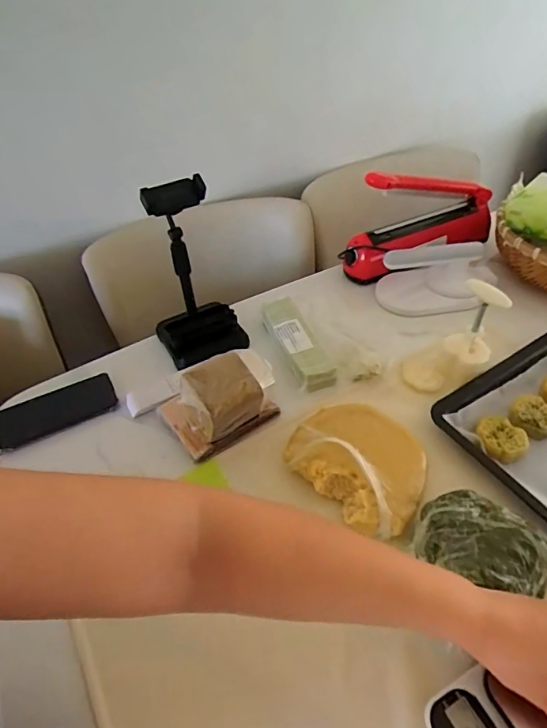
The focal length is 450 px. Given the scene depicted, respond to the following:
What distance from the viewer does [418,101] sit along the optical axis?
107.1 centimetres

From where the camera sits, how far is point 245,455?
59.7 centimetres

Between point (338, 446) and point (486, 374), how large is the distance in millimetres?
250

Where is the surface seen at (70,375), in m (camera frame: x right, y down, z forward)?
(-0.309, 0.017, 0.689)

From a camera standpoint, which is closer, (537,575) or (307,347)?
(537,575)

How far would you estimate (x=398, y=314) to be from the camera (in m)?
0.781

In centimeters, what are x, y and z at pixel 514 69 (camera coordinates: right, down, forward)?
(59.6, -72.6, 111.3)

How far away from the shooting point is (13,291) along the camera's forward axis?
738 mm

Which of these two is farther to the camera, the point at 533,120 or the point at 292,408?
the point at 533,120

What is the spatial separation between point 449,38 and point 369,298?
1.933 ft

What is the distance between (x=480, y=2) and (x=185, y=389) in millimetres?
957

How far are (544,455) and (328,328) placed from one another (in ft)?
1.139

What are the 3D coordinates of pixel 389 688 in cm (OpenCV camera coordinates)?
(10.1, 28.4, 39.4)

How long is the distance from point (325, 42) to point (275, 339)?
1.575ft

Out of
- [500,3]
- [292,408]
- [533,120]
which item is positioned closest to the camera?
[292,408]

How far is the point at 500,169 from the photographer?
1344 mm

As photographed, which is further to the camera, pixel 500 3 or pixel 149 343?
pixel 500 3

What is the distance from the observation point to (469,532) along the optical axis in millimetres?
425

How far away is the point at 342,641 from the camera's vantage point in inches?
16.70

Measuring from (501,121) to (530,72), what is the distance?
0.148 meters

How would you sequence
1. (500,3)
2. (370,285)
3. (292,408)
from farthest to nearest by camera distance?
(500,3) > (370,285) > (292,408)

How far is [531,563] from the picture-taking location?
0.402 m

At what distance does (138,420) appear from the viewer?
62.9cm
